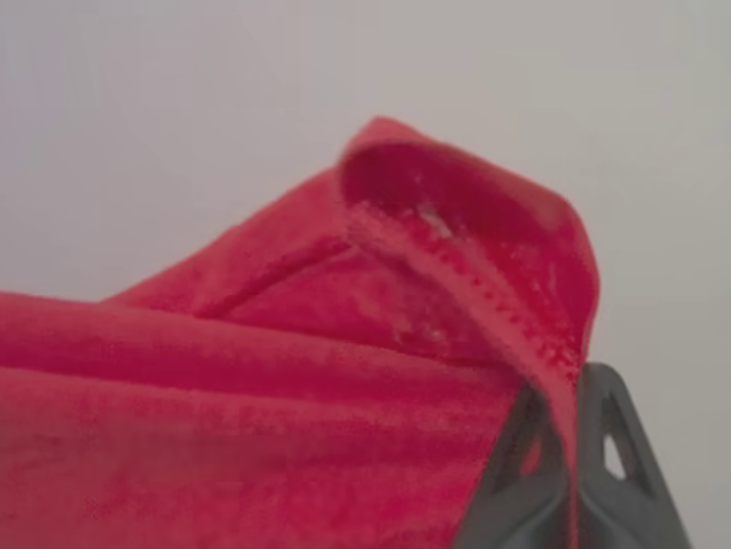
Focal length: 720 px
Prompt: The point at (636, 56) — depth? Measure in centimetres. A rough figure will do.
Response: 33cm.

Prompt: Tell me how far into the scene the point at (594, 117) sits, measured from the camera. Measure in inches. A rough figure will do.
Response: 13in.

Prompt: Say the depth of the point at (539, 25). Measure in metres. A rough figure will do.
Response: 0.34m.

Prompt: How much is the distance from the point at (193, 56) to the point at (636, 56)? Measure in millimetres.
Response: 219mm.

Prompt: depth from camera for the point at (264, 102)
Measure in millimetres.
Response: 383mm.

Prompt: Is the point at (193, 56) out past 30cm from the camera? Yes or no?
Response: Yes.

